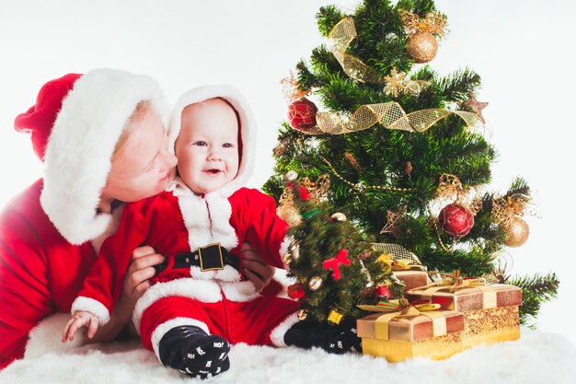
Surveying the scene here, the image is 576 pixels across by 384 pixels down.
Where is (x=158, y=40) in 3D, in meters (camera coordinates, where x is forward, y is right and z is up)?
(2.05, -0.45, 0.52)

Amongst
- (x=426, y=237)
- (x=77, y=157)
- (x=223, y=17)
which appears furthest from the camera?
(x=223, y=17)

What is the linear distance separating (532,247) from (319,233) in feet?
5.69

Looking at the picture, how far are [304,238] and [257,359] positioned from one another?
0.79ft

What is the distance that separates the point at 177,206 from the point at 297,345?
38cm

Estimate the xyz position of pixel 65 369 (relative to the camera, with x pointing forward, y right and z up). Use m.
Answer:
(1.02, -0.38, -0.31)

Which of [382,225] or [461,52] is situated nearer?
[382,225]

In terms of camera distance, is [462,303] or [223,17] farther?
[223,17]

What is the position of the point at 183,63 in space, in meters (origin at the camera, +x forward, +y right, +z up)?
(2.10, -0.37, 0.46)

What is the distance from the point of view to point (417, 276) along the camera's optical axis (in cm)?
131

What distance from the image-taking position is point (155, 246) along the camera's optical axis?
1.28m

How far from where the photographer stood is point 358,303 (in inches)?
45.9

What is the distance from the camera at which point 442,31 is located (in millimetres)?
1750

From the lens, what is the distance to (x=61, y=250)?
123 cm

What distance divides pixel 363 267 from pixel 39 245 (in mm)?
667

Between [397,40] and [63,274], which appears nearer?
[63,274]

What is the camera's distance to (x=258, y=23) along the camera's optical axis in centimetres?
227

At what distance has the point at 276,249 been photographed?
1271 mm

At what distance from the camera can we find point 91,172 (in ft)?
3.58

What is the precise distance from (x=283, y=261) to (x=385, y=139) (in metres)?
0.64

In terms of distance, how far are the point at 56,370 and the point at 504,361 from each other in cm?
77

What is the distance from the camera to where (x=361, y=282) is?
45.6 inches

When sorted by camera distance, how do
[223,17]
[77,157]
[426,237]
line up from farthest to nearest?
1. [223,17]
2. [426,237]
3. [77,157]
